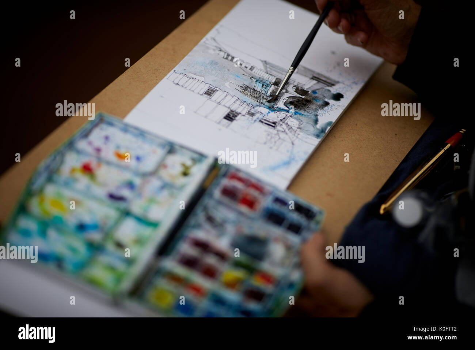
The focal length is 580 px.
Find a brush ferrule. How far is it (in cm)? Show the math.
Location: (285, 80)
Edges: (275, 96), (293, 67)
Apparent span = sqrt((293 - 275)^2 + (96 - 67)^2) = 34 px
Real span: about 3.0 cm
Depth = focal length * real span / apparent span = 580 * 3.0 / 34 = 51.2 cm
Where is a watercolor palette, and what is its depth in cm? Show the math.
Location: (235, 253)
Edges: (159, 310), (302, 201)
Apparent span = sqrt((302 - 159)^2 + (310 - 201)^2) = 180 px
Real span: about 12.2 cm
Depth = focal length * real span / apparent span = 580 * 12.2 / 180 = 39.3 cm
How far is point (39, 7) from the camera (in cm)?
64.3
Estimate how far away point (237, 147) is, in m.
0.458
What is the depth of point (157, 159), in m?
0.427
